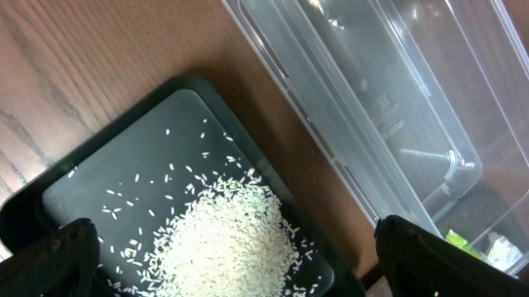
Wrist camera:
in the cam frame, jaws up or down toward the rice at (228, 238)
Down
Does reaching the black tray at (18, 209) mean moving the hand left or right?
Left
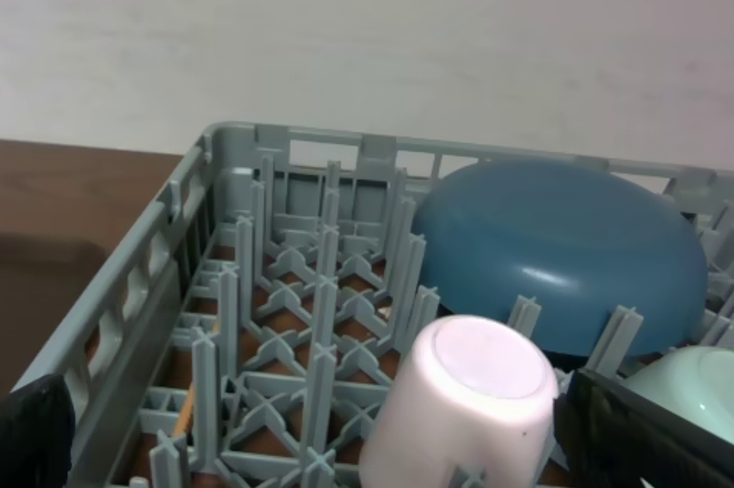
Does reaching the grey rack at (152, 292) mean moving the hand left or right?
Left
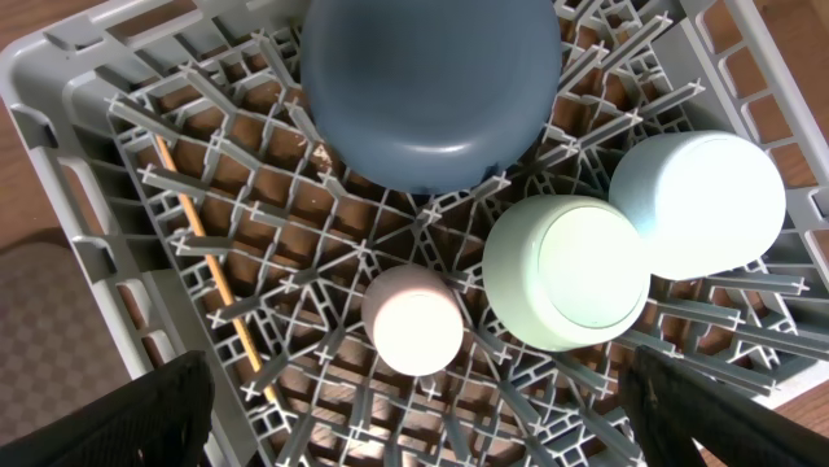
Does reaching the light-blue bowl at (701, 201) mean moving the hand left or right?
Right
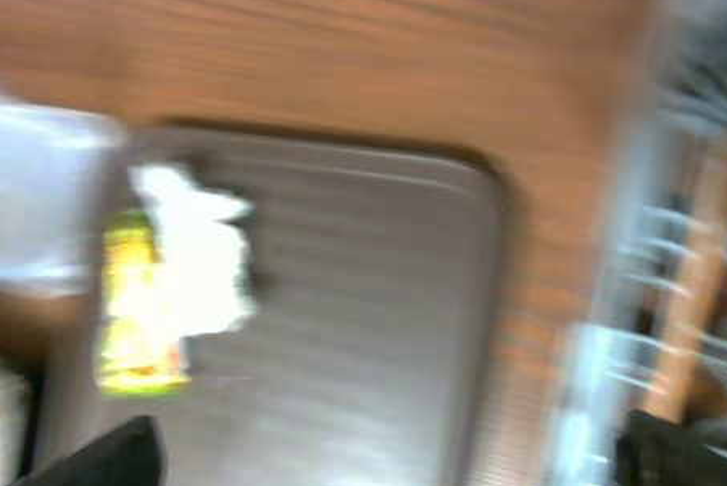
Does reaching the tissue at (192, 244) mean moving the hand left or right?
Left
